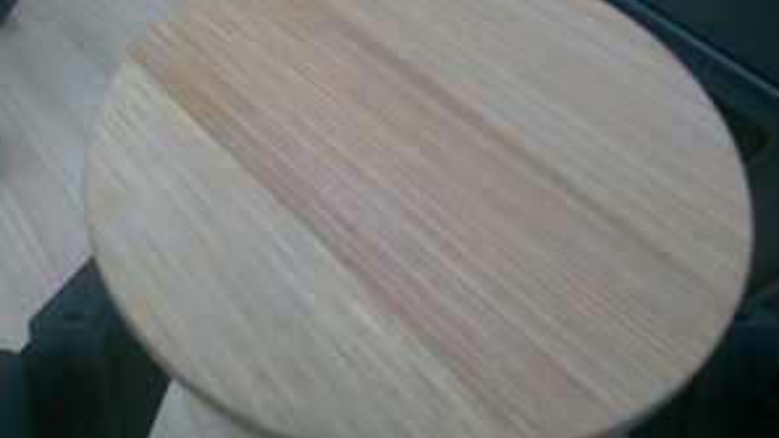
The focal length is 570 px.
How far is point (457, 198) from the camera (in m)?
0.064
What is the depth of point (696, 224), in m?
0.062
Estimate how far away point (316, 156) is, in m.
0.067
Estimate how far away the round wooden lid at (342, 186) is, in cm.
6.3
